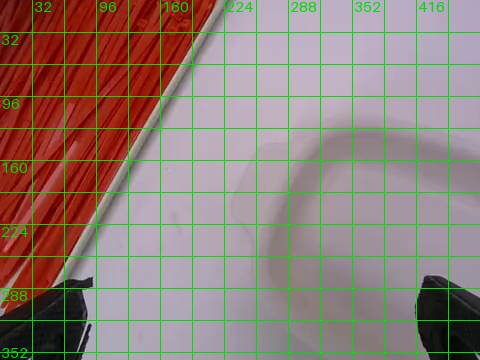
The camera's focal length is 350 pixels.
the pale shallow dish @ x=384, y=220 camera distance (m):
0.24
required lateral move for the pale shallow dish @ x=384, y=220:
right
